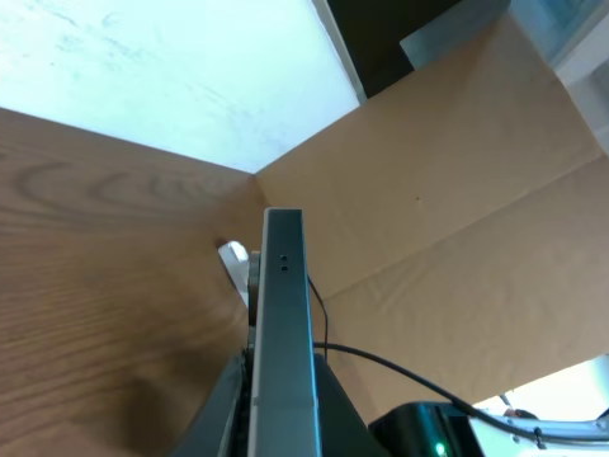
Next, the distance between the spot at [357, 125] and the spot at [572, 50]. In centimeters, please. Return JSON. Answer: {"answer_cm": 175.9}
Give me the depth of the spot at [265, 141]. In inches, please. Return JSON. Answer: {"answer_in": 40.4}
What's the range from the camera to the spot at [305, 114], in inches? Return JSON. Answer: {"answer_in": 39.2}
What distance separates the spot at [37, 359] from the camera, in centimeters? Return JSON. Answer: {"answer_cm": 34.7}
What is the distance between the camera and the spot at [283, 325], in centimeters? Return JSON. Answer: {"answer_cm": 8.2}
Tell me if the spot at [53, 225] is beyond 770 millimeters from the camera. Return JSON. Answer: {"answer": false}
